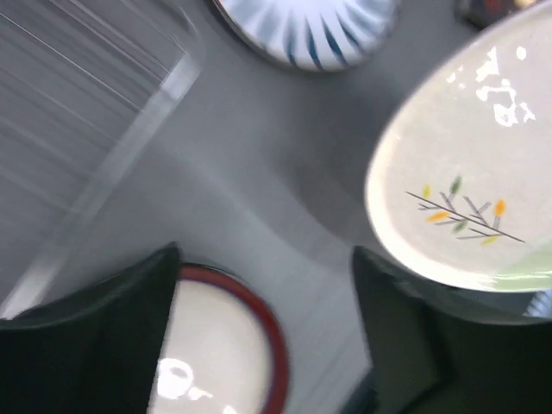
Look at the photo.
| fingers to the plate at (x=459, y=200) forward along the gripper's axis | 62 mm |
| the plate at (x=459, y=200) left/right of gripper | right |
